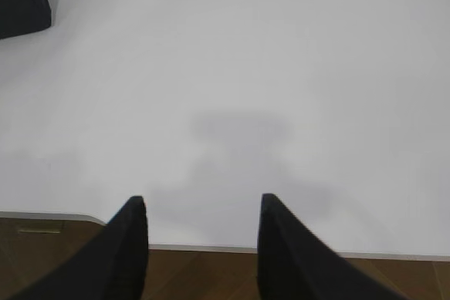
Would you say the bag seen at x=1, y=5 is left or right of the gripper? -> left
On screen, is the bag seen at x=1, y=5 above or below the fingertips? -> above
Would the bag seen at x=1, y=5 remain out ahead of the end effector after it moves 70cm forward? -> no
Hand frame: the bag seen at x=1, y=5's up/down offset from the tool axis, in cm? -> 3.5 up
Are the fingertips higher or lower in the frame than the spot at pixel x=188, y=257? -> higher
